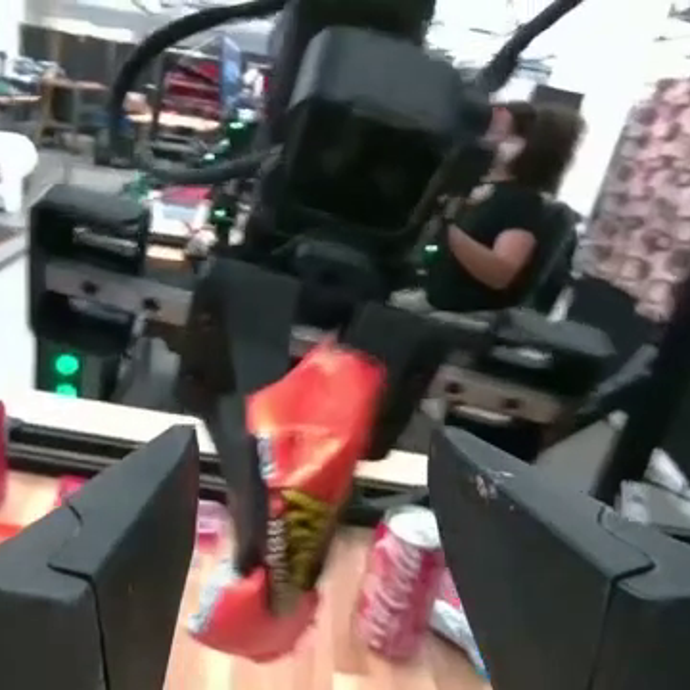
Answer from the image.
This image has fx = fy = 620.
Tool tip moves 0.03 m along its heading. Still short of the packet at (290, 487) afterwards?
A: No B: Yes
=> A
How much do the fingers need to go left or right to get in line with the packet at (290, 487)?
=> Left: 0.005 m.
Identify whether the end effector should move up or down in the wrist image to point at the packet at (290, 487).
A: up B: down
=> B
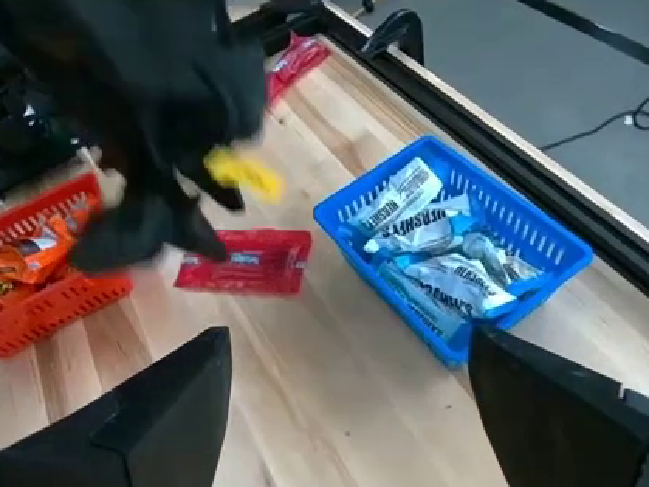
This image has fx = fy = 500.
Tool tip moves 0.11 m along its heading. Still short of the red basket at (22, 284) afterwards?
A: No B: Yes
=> B
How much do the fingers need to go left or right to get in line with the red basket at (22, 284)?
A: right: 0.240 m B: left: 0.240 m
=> B
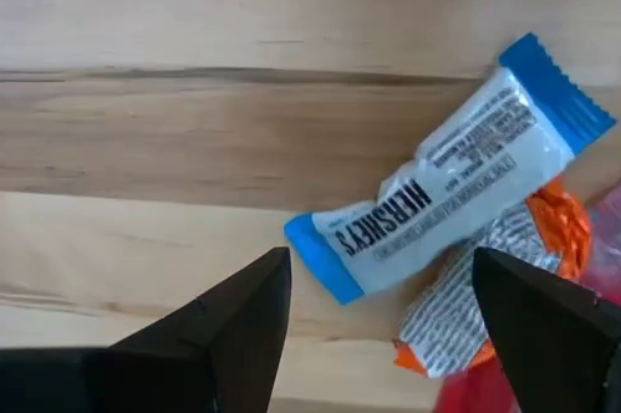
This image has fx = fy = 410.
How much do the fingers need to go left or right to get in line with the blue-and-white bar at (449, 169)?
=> Right: 0.015 m.
